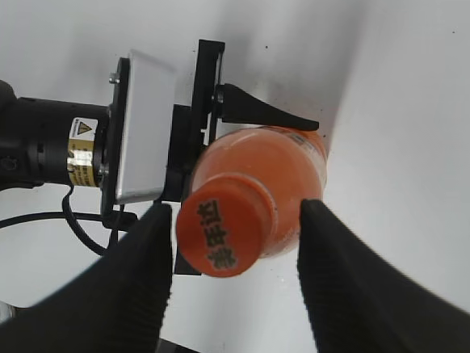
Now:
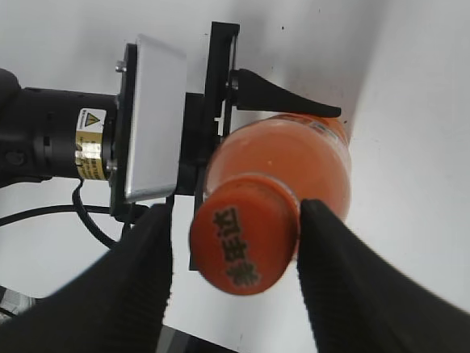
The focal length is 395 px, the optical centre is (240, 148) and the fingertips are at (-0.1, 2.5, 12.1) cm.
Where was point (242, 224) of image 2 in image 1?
[222, 214]
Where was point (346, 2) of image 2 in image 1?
[325, 23]
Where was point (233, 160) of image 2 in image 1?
[217, 162]
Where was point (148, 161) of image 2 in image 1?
[139, 166]
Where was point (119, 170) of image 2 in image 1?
[111, 175]
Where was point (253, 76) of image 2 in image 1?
[237, 91]
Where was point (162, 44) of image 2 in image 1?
[153, 58]
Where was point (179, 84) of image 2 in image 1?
[168, 97]
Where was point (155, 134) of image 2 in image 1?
[145, 140]
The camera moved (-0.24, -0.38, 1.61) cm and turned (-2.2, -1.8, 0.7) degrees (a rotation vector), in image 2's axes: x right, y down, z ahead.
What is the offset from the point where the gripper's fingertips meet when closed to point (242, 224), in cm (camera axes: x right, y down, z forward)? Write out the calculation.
In image 1: (222, 214)
Lens distortion: small
Corrected for the turn = (222, 214) rotated by (2.2, 1.8, -0.7) degrees = (235, 199)
Parallax in y = 199 - 224 = -25 px
Pixels from centre = 199 - 148 = 51 px
Depth = (focal length · move down - pixels from centre · move ahead) / parallax = (395 · (-0.38) - 51 · 1.61) / (-25) = (-150.1 - 82.11) / (-25) = -232.21 / (-25) = 9.3 cm
Right of the camera = (x - centre x) · depth / focal length = (242 - 240) · 9.3 / 395 = 0.0 cm
Down from the camera = (y - centre y) · depth / focal length = (224 - 148) · 9.3 / 395 = 1.8 cm
Offset = (right, down, depth) - fingertips = (0.0, 1.8, 9.3) - (-0.1, 2.5, 12.1) = (0.1, -0.7, -2.8) cm
Between the fingers? no
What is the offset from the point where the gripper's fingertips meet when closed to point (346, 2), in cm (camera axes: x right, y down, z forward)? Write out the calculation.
In image 1: (325, 23)
Lens distortion: small
Corrected for the turn = (325, 23) rotated by (2.2, 1.8, -0.7) degrees = (338, 4)
Parallax in x = 338 - 346 = -8 px, too small to triangulate
Depth by eye ≈ 31.1 cm
Right of the camera = (x - centre x) · depth / focal length = (346 - 240) · 31.1 / 395 = 8.3 cm
Down from the camera = (y - centre y) · depth / focal length = (2 - 148) · 31.1 / 395 = -11.5 cm
Offset = (right, down, depth) - fingertips = (8.3, -11.5, 31.1) - (-0.1, 2.5, 12.1) = (8.4, -14.0, 19.0) cm
Between the fingers? no
